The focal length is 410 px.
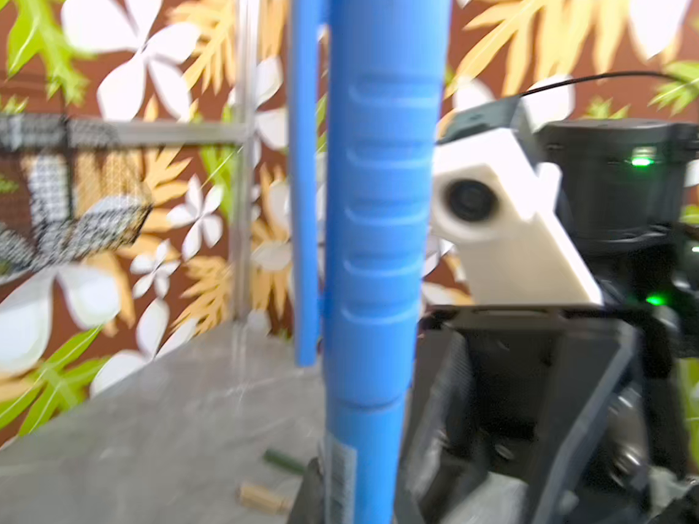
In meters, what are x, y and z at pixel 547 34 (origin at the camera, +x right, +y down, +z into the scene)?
(0.284, -0.307, 0.583)

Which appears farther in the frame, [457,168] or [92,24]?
[92,24]

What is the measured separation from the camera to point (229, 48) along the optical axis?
2.477ft

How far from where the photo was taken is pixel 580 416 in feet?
0.41

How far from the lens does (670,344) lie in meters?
0.15

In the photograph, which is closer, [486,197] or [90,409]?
[486,197]

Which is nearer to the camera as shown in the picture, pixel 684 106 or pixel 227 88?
pixel 684 106

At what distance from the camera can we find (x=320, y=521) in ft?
0.25

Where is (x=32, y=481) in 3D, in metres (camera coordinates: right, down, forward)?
(-0.385, 0.249, 0.508)

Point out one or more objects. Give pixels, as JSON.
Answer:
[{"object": "ribbed blue cap", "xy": [378, 174]}]

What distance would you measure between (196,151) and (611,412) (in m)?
0.74

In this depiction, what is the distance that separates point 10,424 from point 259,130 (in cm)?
59.5

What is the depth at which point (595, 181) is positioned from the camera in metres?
0.20

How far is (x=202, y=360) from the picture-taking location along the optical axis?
2.533ft

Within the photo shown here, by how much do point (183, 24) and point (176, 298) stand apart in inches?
17.56

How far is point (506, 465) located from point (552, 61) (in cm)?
58.4

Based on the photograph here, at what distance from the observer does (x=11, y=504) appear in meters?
0.48

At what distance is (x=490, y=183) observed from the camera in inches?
5.44
